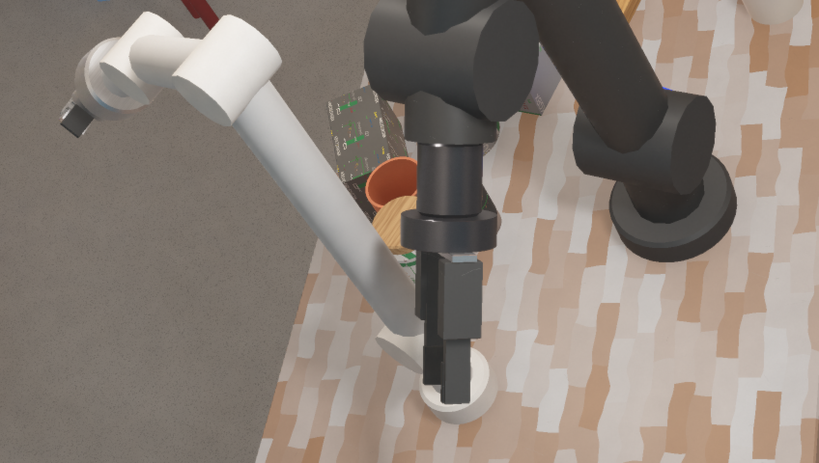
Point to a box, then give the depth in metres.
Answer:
(363,140), 1.620 metres

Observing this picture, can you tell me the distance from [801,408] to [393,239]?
429mm

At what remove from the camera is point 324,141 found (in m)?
2.920

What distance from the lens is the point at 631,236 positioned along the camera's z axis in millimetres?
1470

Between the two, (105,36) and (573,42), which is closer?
(573,42)

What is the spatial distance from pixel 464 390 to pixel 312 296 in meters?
0.485

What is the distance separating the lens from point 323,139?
292.5cm

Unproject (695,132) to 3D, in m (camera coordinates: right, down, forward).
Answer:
(0.270, -0.093, 1.377)

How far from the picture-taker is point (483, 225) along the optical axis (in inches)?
45.46

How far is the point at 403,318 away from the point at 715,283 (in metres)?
0.328

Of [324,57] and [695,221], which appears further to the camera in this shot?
[324,57]

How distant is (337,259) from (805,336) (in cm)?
45.4

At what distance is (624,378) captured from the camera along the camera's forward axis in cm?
142.1

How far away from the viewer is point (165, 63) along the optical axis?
117.2cm

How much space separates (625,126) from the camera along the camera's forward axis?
4.359 feet

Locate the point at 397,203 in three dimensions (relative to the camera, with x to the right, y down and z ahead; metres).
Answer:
(-0.012, -0.029, 1.505)

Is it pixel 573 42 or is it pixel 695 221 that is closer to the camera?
pixel 573 42

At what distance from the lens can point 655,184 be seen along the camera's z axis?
4.525 feet
